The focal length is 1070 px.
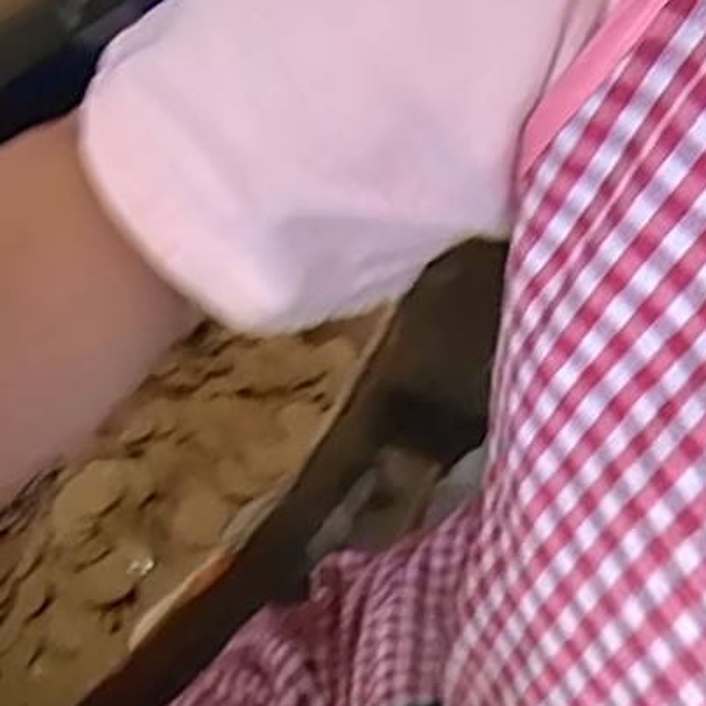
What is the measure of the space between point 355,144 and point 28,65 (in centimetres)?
42.0

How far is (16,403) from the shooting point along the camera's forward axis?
28.1 cm

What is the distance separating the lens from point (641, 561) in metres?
0.218

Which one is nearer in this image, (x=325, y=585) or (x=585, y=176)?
(x=585, y=176)

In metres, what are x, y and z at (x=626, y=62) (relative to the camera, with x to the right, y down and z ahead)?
(0.052, -0.056, 0.221)

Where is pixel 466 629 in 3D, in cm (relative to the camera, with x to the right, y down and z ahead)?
(2.9, 7.1, 27.6)

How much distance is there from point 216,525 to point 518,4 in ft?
1.639

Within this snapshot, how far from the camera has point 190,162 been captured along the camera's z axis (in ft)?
0.934

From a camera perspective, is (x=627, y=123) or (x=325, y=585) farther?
(x=325, y=585)

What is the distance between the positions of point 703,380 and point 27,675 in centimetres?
47.7

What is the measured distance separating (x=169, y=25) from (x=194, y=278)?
0.229 ft

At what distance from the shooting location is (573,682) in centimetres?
24.0

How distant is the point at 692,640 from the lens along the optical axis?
8.27 inches

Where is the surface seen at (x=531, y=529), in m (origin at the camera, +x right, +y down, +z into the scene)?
(0.040, 0.040, 0.247)

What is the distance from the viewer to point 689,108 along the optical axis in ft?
0.697

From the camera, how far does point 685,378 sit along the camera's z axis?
216 mm

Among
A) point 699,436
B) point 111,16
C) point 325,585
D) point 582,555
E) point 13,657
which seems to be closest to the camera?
point 699,436

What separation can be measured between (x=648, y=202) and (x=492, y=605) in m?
0.103

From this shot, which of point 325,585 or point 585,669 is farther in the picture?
point 325,585

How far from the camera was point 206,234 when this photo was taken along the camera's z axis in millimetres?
292

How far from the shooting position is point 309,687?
16.40 inches

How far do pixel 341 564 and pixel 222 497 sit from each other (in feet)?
0.600

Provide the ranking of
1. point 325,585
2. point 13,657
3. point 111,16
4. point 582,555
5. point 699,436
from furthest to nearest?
point 111,16 → point 13,657 → point 325,585 → point 582,555 → point 699,436
